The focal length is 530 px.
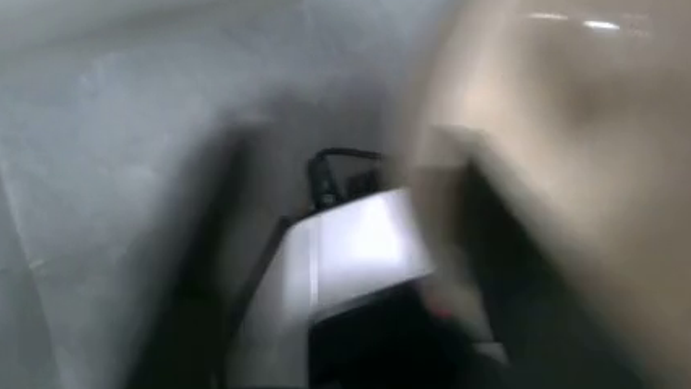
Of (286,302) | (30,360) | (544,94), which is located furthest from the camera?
(30,360)

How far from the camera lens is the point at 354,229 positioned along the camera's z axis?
1.610 ft

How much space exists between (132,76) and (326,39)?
0.861 ft

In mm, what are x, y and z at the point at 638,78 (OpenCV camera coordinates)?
(86, -34, 160)

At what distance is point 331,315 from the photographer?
1.646 ft

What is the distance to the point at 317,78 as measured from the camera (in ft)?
2.332

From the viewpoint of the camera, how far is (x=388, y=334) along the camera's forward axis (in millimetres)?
517

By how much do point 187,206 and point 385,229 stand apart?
315mm

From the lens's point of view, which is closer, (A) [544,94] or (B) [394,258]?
(A) [544,94]

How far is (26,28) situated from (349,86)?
15.92 inches

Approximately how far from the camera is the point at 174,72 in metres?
0.674

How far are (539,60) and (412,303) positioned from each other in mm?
382

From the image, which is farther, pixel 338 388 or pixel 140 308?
pixel 140 308

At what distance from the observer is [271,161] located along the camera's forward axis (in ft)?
2.316

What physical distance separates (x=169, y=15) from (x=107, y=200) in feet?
0.924

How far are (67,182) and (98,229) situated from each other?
0.237ft

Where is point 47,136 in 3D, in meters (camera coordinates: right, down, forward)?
(-0.381, -0.074, 0.648)

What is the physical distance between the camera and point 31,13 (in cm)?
39.8

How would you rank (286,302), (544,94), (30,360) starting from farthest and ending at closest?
(30,360), (286,302), (544,94)

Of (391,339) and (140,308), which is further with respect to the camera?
(140,308)

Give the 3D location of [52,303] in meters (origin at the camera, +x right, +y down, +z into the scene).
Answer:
(-0.379, 0.142, 0.667)

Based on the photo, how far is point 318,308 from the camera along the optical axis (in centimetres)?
49.7

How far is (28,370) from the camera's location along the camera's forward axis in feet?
2.005
